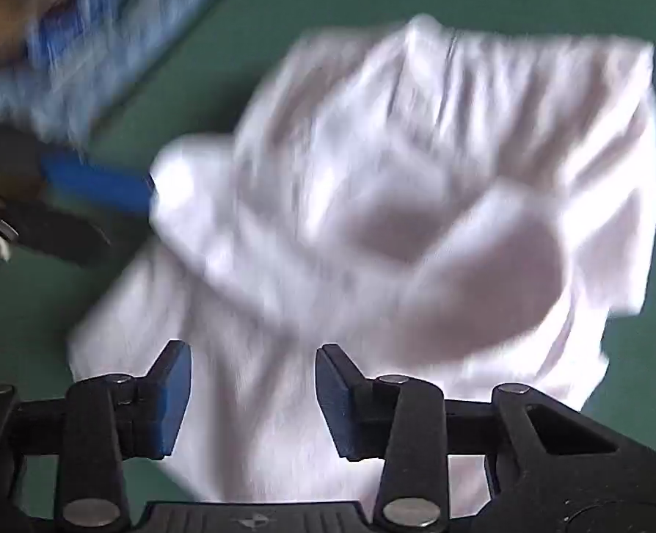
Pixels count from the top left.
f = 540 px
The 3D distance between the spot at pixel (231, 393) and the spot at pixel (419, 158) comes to fourteen centimetres.
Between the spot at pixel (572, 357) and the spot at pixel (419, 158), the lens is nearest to the spot at pixel (572, 357).
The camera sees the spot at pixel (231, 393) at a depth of twenty-four centimetres.
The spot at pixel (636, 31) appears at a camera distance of twenty-six centimetres.
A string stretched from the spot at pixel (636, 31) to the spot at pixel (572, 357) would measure twenty-one centimetres.
